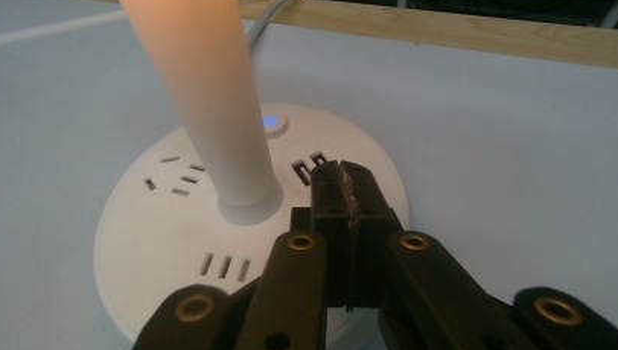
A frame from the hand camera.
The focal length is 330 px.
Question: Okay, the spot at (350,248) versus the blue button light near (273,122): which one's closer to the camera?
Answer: spot at (350,248)

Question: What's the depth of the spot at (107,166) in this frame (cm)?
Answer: 18.0

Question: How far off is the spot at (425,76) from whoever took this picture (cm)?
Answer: 21.7

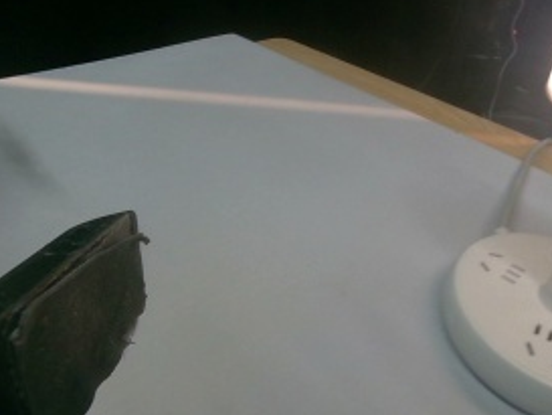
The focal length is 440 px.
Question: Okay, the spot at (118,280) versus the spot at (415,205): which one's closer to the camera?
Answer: spot at (118,280)

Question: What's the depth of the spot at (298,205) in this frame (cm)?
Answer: 33.9

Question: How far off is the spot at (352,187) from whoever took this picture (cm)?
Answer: 35.7

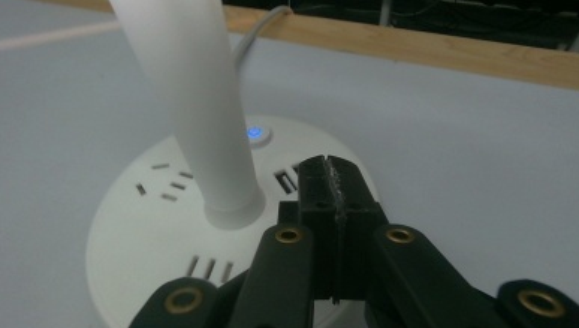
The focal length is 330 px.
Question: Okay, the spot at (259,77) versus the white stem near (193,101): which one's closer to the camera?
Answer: white stem near (193,101)

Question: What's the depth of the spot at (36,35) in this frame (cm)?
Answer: 31.2

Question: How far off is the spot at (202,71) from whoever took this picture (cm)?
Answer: 7.6

